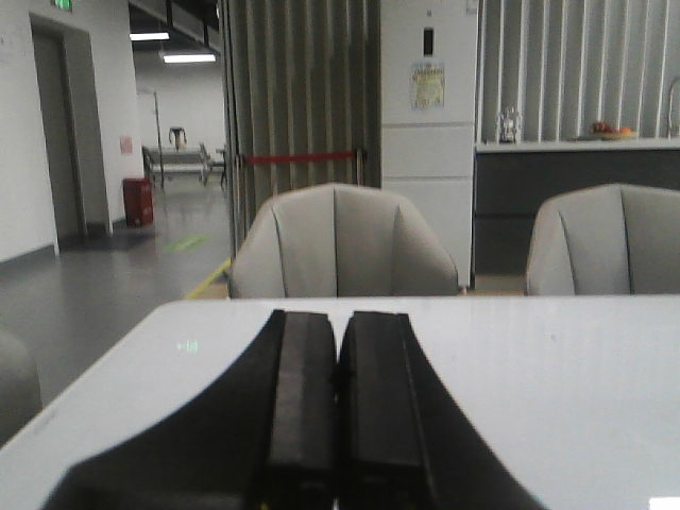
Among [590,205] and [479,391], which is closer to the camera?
[479,391]

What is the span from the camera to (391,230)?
46.56 inches

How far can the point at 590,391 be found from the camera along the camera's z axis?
1.907ft

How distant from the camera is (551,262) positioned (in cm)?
103.2

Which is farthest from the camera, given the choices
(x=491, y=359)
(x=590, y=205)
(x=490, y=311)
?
(x=590, y=205)

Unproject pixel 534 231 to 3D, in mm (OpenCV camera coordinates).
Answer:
(402, -1, 1085)

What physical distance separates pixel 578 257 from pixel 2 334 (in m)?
1.01

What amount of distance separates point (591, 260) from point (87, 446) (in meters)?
0.96

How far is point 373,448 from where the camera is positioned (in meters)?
0.07

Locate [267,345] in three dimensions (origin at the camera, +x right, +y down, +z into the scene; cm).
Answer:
(-1.4, 2.2, 9.8)

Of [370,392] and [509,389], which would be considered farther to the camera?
[509,389]

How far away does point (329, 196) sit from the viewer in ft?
4.04

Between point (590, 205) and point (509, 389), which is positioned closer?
point (509, 389)

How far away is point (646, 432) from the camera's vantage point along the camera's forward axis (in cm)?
50.0

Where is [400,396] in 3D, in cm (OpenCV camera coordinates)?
(1.0, 2.7, 8.5)

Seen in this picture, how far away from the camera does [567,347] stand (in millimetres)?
698

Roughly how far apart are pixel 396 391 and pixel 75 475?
0.156ft

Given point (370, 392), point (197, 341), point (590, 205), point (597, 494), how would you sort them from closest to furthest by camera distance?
point (370, 392), point (597, 494), point (197, 341), point (590, 205)

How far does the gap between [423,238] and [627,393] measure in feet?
2.01

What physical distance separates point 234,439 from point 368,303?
2.749 ft

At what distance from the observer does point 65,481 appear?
6.2cm

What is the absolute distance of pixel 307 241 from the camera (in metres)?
1.20

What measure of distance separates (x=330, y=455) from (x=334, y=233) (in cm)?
114.9
